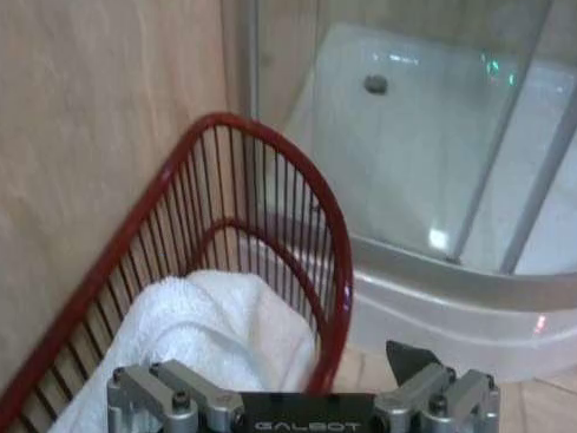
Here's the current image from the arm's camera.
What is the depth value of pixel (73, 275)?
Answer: 34.2 centimetres.
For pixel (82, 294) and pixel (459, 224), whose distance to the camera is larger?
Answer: Pixel (459, 224).
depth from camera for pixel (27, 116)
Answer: 26.9 centimetres.
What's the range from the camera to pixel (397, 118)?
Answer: 55.3 centimetres.
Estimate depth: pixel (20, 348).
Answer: 30.1 centimetres.
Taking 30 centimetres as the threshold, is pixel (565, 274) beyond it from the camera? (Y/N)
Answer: Y.
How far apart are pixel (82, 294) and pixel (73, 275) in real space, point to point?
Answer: 1.5 centimetres.
